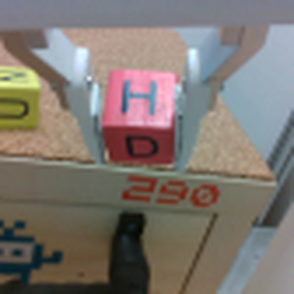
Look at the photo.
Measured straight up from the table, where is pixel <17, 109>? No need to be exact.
Approximately 0.02 metres
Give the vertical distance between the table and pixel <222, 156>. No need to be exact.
Approximately 0.00 metres
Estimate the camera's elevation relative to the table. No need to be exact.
Approximately 0.16 metres
